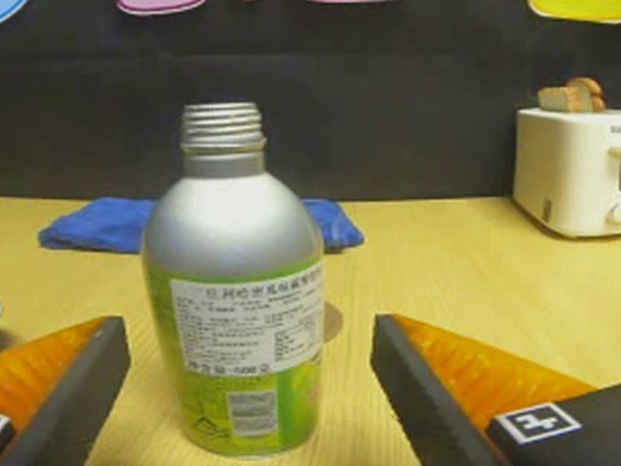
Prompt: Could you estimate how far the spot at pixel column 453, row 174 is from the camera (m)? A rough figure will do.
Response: Approx. 0.67 metres.

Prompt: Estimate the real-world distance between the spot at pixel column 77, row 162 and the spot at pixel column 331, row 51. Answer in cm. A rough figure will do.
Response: Approx. 40 centimetres.

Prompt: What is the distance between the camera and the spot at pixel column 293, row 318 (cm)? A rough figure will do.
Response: Approx. 19 centimetres.

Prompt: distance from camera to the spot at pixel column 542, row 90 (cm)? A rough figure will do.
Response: Approx. 59 centimetres.

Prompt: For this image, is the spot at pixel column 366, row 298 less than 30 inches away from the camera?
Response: Yep.

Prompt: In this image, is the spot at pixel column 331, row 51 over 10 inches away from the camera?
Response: Yep.

